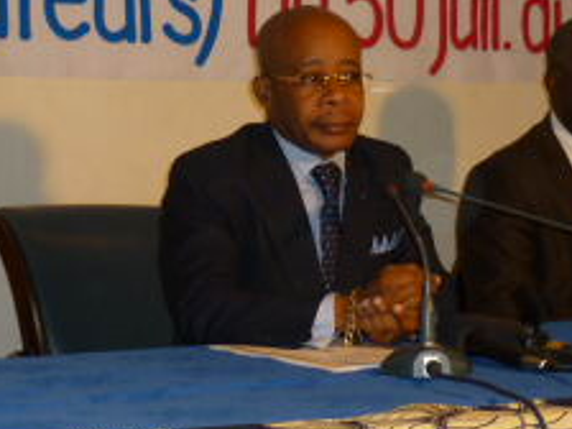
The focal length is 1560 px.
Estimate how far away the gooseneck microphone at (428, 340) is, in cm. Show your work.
Edge pixels: (398, 188), (389, 375)
Actual span parallel to the image plane ≈ 27.0 cm
Span in pixels = √((398 − 389)² + (375 − 188)²) = 187 px
Depth = focal length × actual span ÷ span in pixels = 1560 × 27.0 ÷ 187 = 225.2 cm
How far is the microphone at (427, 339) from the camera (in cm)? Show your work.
Edge pixels: (399, 191), (389, 374)
Actual span parallel to the image plane ≈ 26.4 cm
Span in pixels = √((399 − 389)² + (374 − 191)²) = 183 px
Depth = focal length × actual span ÷ span in pixels = 1560 × 26.4 ÷ 183 = 225.0 cm
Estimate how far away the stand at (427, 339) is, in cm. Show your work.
Edge pixels: (399, 191), (389, 374)
Actual span parallel to the image plane ≈ 26.4 cm
Span in pixels = √((399 − 389)² + (374 − 191)²) = 183 px
Depth = focal length × actual span ÷ span in pixels = 1560 × 26.4 ÷ 183 = 225.0 cm
